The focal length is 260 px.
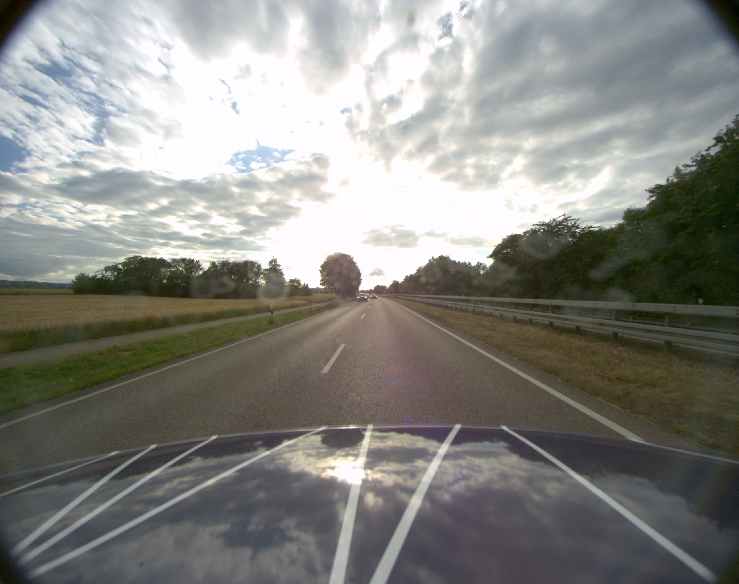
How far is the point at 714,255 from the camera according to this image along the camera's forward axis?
13123mm

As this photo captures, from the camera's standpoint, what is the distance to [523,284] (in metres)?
34.1

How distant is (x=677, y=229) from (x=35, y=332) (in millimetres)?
34842

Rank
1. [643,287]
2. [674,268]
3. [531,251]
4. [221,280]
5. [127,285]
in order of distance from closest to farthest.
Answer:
[674,268], [643,287], [531,251], [127,285], [221,280]

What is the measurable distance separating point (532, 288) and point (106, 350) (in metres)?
38.4

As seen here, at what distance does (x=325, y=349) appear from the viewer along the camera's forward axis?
7841mm

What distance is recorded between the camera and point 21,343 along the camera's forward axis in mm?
10528

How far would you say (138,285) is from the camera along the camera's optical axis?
56337 millimetres

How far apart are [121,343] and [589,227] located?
37.9 meters

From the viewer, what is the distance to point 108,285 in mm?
54556

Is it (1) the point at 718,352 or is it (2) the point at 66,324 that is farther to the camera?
(2) the point at 66,324

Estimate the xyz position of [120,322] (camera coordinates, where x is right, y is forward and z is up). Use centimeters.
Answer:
(-1434, 1485, -160)

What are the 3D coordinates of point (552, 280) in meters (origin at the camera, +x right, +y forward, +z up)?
(18.61, 26.59, 1.51)

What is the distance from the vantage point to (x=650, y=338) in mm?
6053

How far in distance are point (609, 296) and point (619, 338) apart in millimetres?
19616

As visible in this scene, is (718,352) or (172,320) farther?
(172,320)

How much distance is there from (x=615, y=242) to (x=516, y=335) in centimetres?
3869

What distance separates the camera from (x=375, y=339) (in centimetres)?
922

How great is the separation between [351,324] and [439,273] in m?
61.9

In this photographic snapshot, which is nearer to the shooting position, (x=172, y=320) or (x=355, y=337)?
(x=355, y=337)

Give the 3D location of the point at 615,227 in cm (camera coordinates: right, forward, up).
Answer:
(3282, 3484, 896)

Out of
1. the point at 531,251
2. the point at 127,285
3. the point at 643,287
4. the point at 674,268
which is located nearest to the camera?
the point at 674,268

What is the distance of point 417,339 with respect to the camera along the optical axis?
29.4 feet
